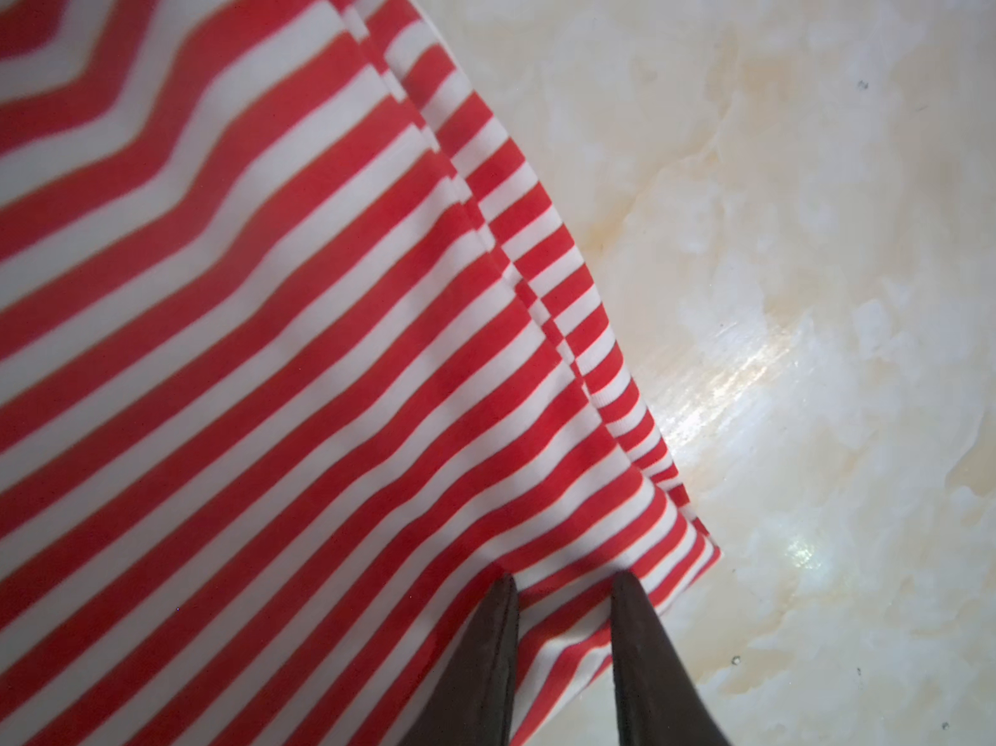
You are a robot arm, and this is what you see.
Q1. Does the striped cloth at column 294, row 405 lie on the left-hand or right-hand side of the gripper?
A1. Should be left.

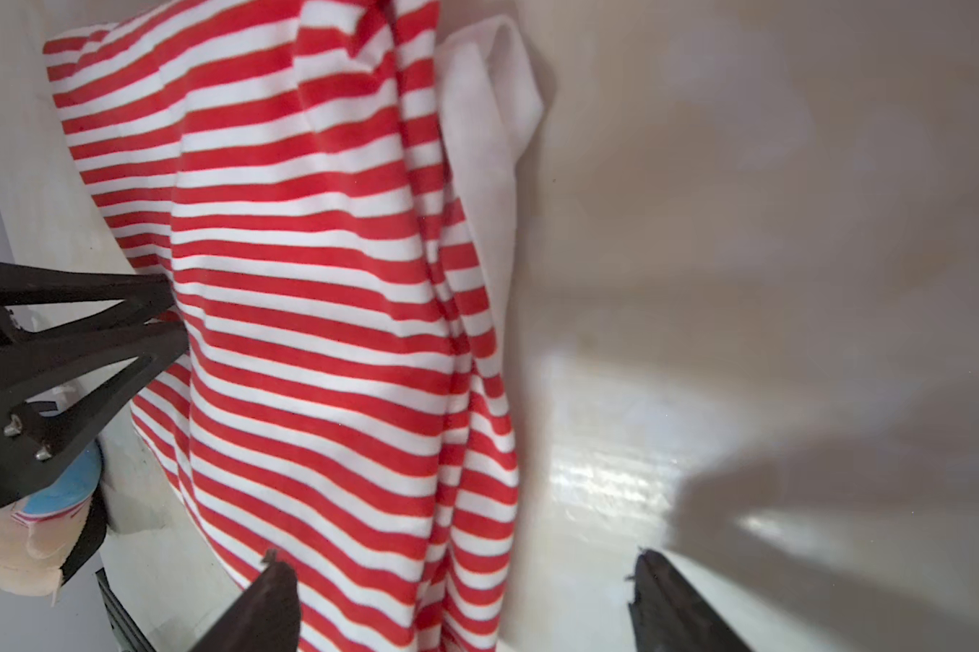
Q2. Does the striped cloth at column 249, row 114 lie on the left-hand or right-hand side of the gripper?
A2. Should be left.

